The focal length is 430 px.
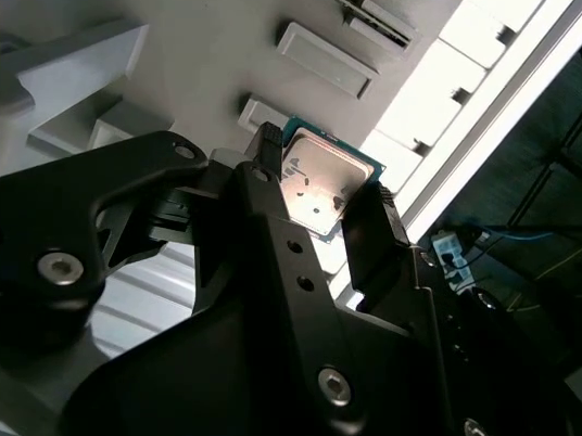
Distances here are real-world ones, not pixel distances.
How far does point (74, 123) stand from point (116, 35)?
0.283ft

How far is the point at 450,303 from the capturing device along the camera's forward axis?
10.5 centimetres

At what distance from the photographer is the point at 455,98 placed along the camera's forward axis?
26.1 centimetres

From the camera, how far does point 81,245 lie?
0.070 m

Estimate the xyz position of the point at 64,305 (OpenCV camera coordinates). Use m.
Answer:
(-0.032, 0.012, 0.061)

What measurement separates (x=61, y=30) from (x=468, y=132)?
0.819 feet

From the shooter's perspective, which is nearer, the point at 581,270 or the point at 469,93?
the point at 469,93

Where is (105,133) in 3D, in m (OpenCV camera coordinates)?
(-0.100, -0.045, 0.231)

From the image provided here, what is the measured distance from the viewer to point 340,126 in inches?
10.31

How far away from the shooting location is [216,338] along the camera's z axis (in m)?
0.072

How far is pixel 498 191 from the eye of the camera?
121.4 centimetres

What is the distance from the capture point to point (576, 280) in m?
1.365

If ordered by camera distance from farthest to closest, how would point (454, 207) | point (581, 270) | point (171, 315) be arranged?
1. point (581, 270)
2. point (454, 207)
3. point (171, 315)

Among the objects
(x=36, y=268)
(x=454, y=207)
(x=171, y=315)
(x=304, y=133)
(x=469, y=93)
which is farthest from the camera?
(x=454, y=207)

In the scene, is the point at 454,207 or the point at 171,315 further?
the point at 454,207

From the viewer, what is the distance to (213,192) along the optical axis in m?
0.109

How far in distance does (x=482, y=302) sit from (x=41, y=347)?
100mm

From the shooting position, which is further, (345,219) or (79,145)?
(79,145)

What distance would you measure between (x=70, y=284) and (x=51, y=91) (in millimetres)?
123

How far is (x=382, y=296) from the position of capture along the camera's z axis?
0.397 feet

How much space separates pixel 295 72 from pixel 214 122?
0.191ft

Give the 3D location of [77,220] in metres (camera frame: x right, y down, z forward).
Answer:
(-0.037, 0.000, 0.074)

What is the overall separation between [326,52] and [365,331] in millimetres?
184
